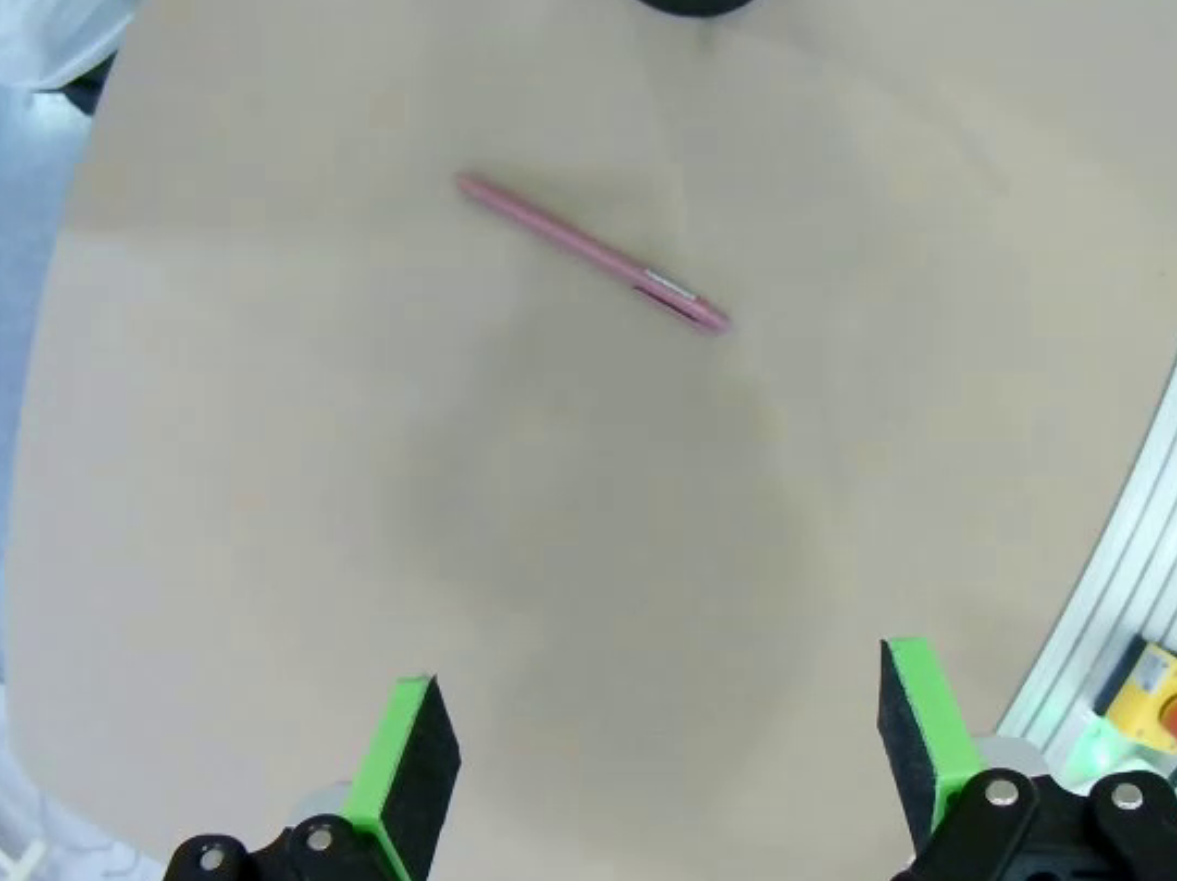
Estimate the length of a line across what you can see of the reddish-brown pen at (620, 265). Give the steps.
Physical size ≈ 14.6 cm
Edges: (457, 174), (730, 327)
Apparent size = √((730 - 457)² + (327 - 174)²) = 313 px
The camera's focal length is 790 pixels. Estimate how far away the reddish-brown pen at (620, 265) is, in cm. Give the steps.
Distance from the camera = focal length × physical size / apparent size = 790 × 14.6 / 313 = 36.8 cm
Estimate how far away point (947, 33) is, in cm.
33.3
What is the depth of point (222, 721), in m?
0.406
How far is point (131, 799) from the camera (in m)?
0.420
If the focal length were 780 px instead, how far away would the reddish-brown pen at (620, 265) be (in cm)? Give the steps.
Distance from the camera = focal length × physical size / apparent size = 780 × 14.6 / 313 = 36.4 cm
